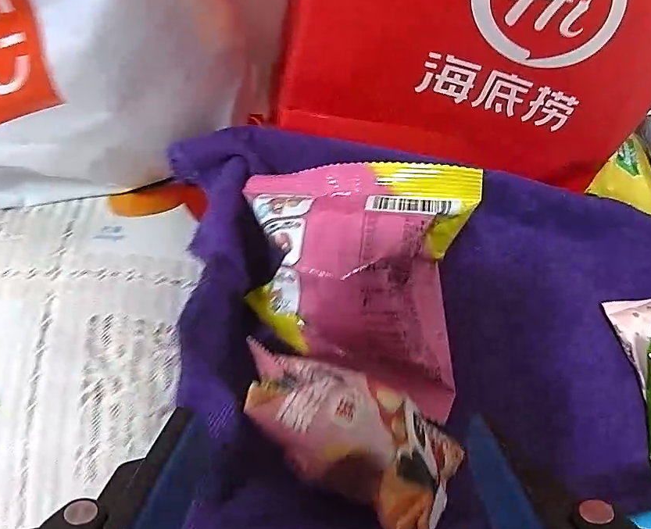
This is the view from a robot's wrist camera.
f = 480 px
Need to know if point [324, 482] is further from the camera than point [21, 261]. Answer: nope
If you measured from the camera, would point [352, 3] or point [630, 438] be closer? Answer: point [352, 3]
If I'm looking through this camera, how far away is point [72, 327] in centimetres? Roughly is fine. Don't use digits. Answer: twenty centimetres
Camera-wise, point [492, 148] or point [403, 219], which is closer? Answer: point [403, 219]
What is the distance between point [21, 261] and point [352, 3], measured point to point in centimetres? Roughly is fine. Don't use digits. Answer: twenty centimetres
